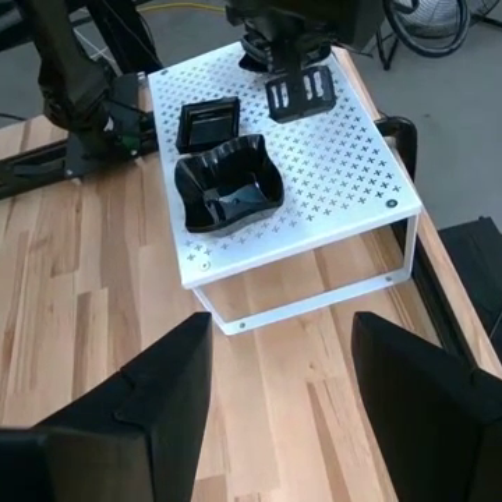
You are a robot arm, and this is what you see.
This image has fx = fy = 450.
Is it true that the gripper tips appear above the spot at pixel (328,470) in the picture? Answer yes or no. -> yes
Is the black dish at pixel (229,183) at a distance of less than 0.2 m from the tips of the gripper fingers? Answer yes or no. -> no
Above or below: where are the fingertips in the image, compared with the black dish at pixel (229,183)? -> below
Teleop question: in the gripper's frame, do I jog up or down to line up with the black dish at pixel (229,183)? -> down
